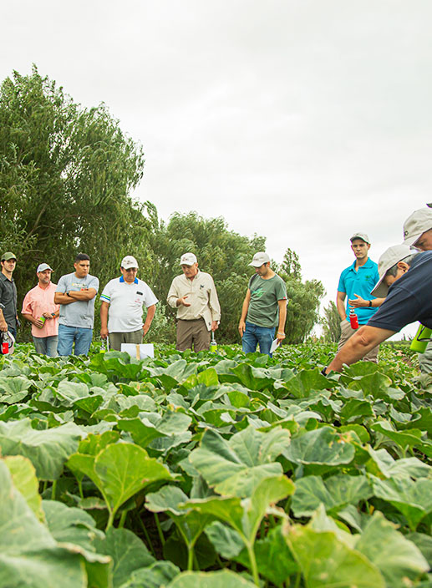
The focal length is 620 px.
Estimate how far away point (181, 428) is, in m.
2.348
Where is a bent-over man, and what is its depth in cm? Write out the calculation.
Location: (395, 305)
Edges: (340, 370), (427, 251)
Span in pixels = sqrt((427 - 340)^2 + (370 - 251)^2) = 147 px
Actual span ≈ 76.7 cm
Distance = focal length * actual span / span in pixels = 620 * 76.7 / 147 = 323.5 cm
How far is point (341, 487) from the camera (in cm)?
221.7
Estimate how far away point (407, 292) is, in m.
3.201
